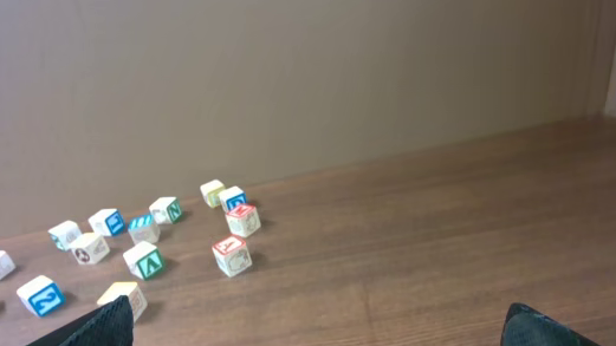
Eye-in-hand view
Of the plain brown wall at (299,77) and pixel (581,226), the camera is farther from the plain brown wall at (299,77).
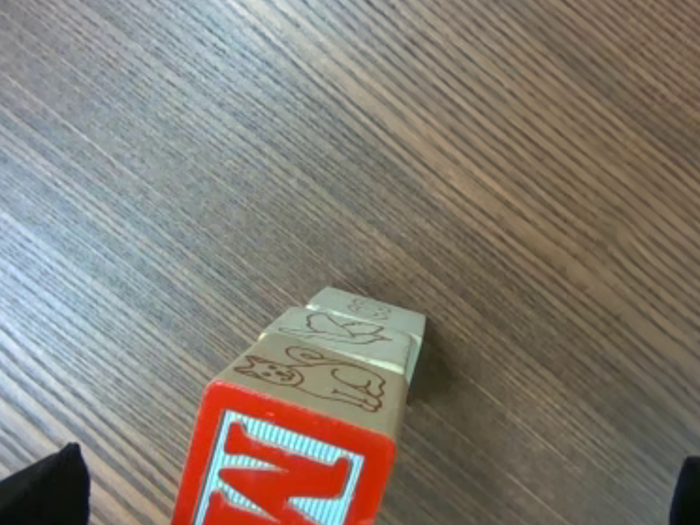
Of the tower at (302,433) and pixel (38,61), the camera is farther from pixel (38,61).
